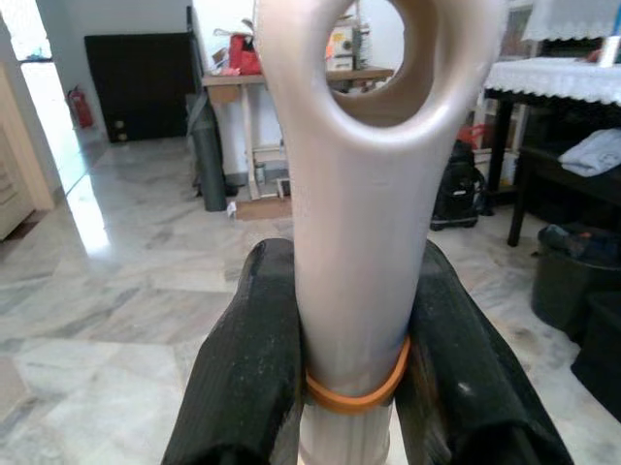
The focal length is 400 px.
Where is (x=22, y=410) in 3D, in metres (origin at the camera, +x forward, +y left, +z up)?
(1.045, 0.773, -0.476)

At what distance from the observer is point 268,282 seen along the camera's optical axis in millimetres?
72

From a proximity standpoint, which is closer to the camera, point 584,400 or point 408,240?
point 408,240

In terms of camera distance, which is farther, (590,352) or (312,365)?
(590,352)

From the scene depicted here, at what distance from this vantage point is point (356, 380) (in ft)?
0.224

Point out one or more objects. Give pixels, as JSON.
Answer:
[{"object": "brush handle", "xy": [364, 145]}]

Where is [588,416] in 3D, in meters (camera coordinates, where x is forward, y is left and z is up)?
(0.988, -0.688, -0.465)

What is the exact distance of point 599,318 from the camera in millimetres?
996

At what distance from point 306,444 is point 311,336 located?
4.3 cm

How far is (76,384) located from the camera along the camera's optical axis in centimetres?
111.5

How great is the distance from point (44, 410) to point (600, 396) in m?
1.452

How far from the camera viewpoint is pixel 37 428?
3.271ft

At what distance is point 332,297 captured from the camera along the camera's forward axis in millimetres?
61

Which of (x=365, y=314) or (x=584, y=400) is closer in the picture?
(x=365, y=314)

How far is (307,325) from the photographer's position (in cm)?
6.6

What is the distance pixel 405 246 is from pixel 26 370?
4.828 feet

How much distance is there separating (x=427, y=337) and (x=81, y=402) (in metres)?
1.268

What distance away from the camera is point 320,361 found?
6.8 cm
